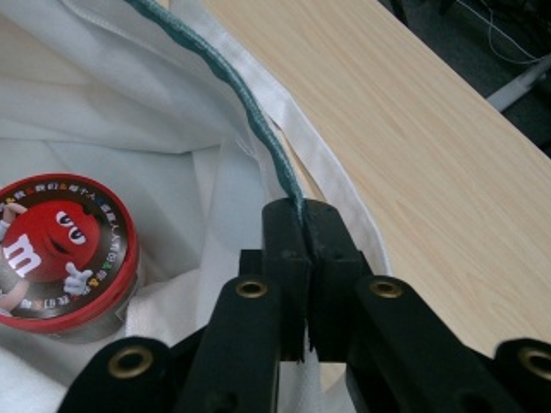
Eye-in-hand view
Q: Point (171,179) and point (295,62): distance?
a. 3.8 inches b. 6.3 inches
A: b.
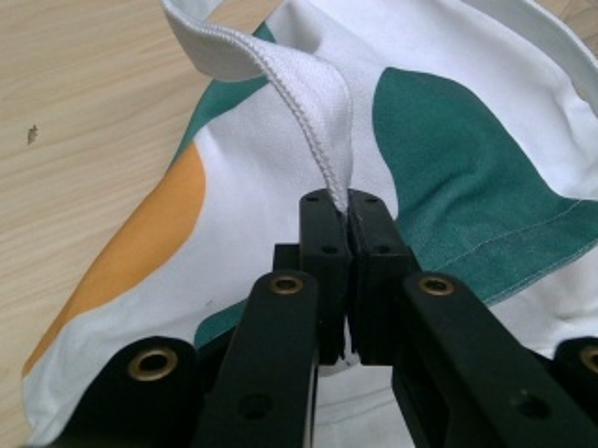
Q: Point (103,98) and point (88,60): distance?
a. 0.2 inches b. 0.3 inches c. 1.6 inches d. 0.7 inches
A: c.
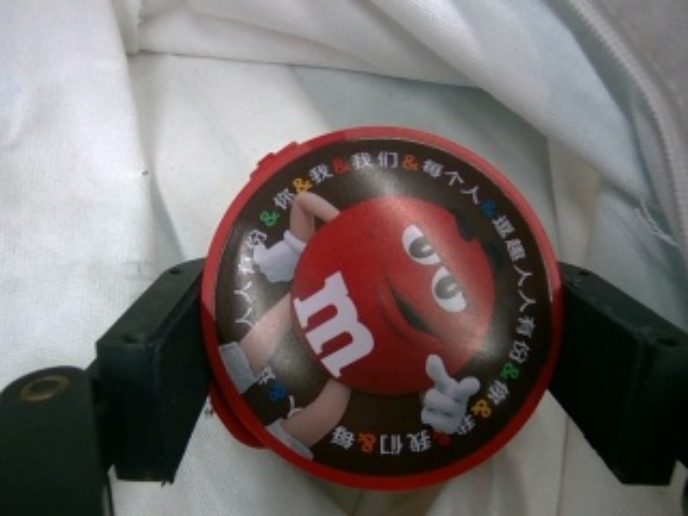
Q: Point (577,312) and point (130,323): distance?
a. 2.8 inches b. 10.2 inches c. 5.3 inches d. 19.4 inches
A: a.
